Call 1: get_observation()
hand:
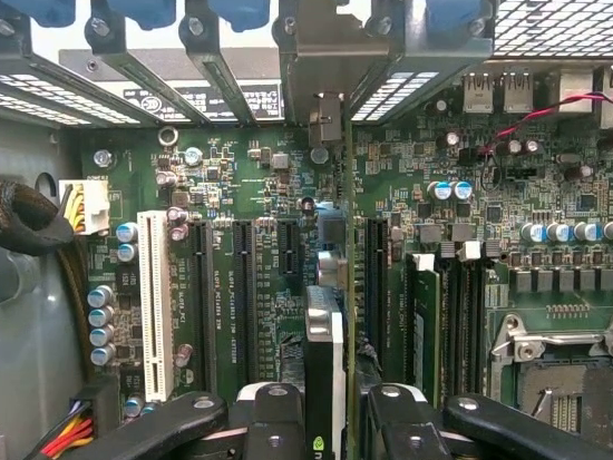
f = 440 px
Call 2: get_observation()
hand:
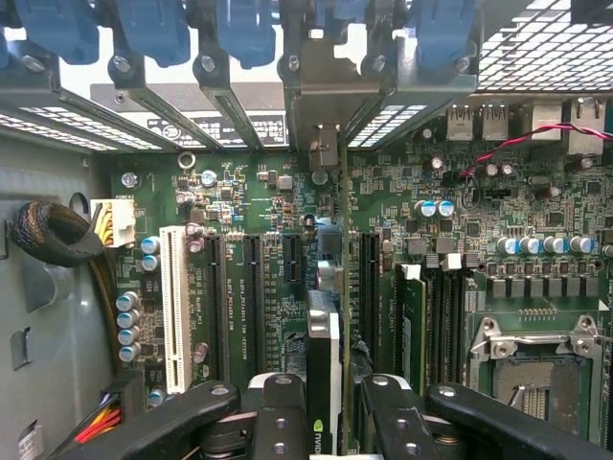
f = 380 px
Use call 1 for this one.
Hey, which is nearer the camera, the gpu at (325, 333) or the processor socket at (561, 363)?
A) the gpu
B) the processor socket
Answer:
A
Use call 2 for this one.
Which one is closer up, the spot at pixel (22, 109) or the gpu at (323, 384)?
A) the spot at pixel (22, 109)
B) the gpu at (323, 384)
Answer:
A
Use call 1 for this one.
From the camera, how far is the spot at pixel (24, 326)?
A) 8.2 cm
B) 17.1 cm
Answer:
B
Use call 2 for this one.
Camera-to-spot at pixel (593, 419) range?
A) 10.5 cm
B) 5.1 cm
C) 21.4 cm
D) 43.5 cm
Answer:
C
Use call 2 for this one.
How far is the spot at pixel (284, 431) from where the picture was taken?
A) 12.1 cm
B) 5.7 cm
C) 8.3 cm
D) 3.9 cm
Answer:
C
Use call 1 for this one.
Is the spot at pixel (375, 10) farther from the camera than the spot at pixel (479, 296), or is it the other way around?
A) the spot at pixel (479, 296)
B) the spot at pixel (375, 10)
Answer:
A
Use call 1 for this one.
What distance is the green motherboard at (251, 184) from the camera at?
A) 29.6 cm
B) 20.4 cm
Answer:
B
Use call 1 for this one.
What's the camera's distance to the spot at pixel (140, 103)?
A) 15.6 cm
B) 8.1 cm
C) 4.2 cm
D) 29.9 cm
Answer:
A
